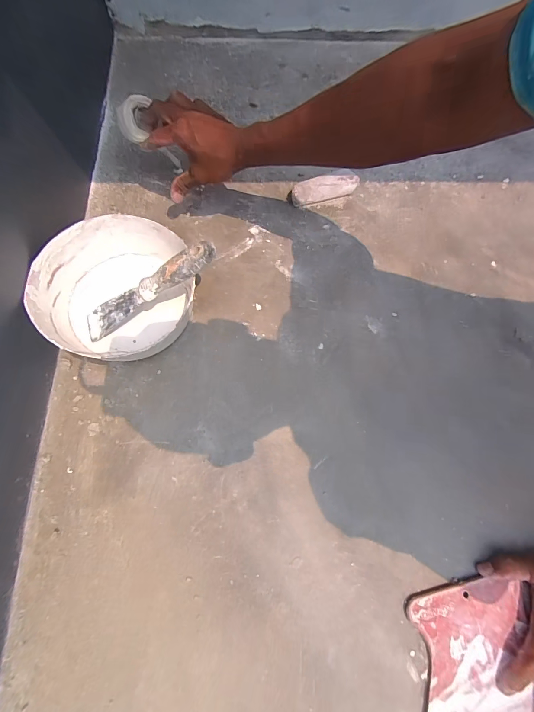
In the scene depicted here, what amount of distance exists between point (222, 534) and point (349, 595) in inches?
5.83

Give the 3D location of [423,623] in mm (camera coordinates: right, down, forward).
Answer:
(162, 275, 337)

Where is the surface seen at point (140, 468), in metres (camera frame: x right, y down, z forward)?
(-0.147, 0.132, 0.382)

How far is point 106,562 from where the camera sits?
0.346m

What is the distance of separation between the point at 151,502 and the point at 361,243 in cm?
45.7

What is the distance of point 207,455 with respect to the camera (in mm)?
389

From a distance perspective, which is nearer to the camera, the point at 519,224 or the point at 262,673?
the point at 262,673

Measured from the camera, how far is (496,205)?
1.776 ft

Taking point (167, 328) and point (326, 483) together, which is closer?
point (326, 483)

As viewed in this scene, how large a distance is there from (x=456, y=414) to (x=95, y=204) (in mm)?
601

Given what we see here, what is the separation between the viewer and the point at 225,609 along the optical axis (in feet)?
1.091

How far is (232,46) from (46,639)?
955 mm

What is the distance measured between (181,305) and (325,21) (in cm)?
61.3

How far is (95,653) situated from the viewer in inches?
12.47

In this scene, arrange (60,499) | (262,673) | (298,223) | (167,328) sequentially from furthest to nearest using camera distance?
(298,223)
(167,328)
(60,499)
(262,673)

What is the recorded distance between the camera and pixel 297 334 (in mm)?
450

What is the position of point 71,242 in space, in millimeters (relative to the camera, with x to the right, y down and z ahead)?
(-248, -144, 414)

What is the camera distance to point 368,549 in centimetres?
36.1

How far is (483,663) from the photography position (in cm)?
32.7

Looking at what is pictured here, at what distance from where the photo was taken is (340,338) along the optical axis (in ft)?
1.478

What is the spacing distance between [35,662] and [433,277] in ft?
2.119

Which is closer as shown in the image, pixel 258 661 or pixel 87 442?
pixel 258 661

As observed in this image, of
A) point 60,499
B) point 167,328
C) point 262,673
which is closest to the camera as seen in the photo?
point 262,673
